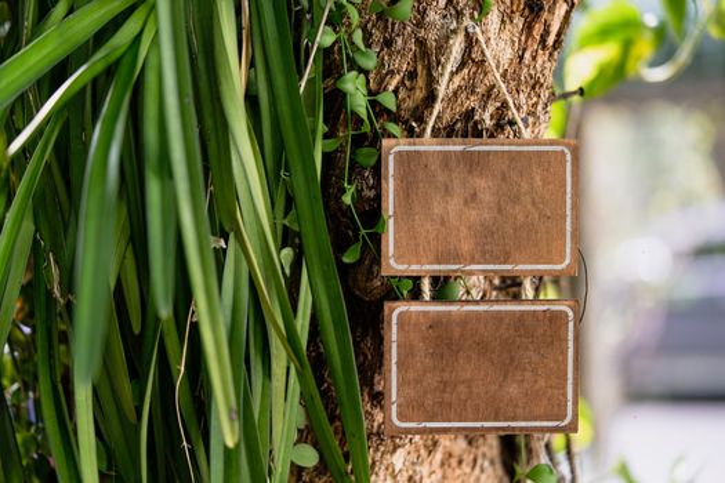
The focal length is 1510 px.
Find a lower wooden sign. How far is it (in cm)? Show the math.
Pixel: (481, 367)
Edge pixels: (385, 369), (577, 366)
Apparent size = sqrt((577 - 385)**2 + (369 - 366)**2) = 192 px
Actual size ~ 19.8 cm
Distance = focal length * actual size / apparent size = 1510 * 19.8 / 192 = 155.7 cm
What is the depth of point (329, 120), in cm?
159.3
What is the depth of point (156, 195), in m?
1.276
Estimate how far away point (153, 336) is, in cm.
149.7
